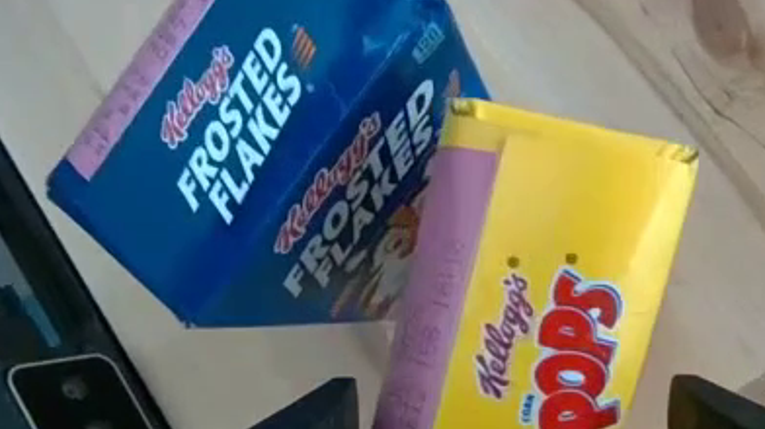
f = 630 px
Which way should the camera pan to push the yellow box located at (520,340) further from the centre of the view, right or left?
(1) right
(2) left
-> 2
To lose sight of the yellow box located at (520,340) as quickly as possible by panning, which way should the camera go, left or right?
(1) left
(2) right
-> 1
